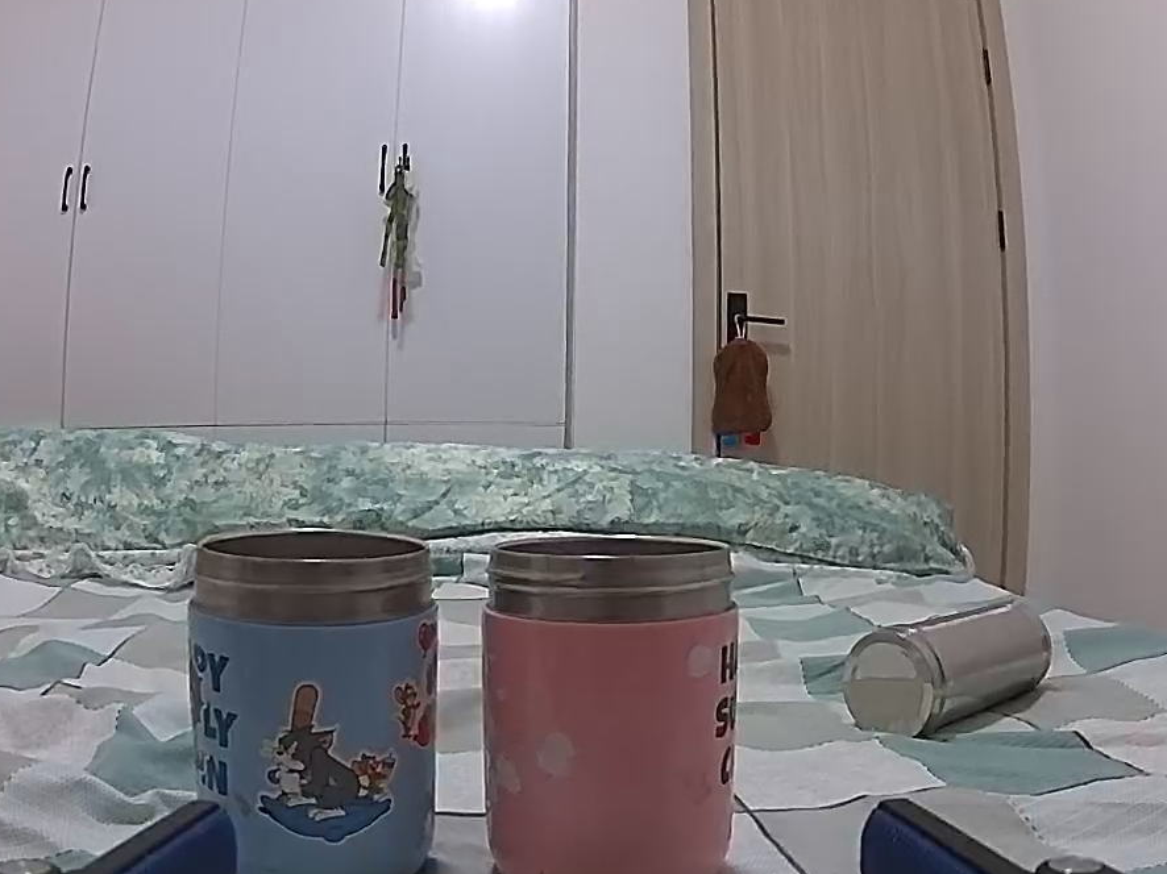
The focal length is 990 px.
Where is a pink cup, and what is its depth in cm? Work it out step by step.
Location: (610, 721)
Endpoints: (484, 722), (736, 728)
Size in the image = √((736 - 484)² + (728 - 722)²) = 252 px
Real size ≈ 7.8 cm
Depth = focal length × real size / size in the image = 990 × 7.8 / 252 = 30.6 cm
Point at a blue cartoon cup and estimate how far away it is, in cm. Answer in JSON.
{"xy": [316, 715], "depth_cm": 27.8}
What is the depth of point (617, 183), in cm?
231.4
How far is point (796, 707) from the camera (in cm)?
56.8
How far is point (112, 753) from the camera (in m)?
0.402
